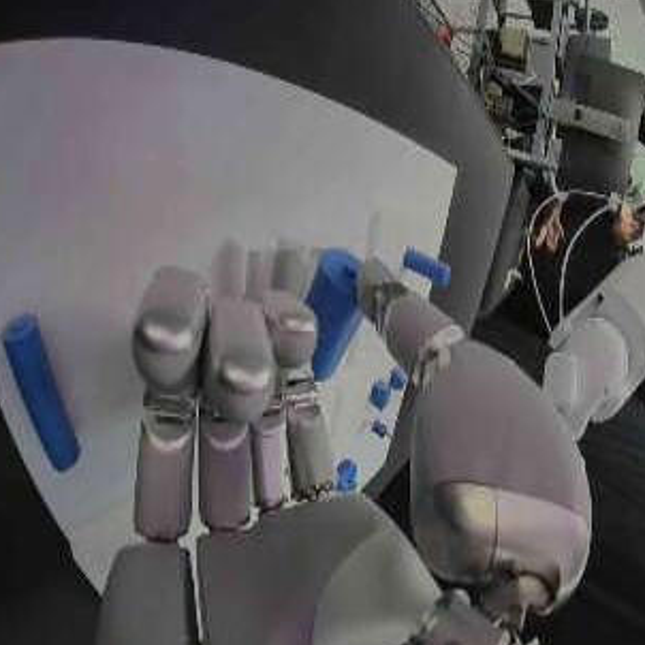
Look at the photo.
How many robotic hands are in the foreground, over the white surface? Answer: Just one.
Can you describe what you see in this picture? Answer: A grey robotic hand is reaching over a white table with several blue pieces on it, with cluttered equipment in the background at the upper right.
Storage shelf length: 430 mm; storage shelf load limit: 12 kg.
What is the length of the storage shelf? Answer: The storage shelf is 430 mm long.
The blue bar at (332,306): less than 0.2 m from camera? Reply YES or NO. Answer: YES
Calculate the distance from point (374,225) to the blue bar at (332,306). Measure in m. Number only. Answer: 0.084
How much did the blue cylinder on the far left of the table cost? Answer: I can't tell from the photo.
